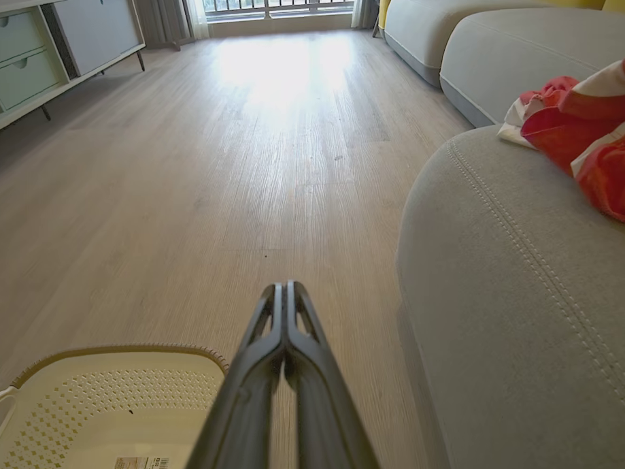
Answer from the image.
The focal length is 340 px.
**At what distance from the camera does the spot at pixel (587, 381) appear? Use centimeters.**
Looks like 21.4 centimeters.

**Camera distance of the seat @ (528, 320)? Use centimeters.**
Looks like 26.7 centimeters.

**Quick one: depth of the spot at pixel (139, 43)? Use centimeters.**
That's 213.8 centimeters.

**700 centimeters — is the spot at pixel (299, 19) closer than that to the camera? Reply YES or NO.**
YES

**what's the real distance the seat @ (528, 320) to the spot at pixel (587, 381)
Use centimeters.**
Approximately 5.8 centimeters.

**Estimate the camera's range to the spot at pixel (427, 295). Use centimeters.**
Roughly 44.1 centimeters.

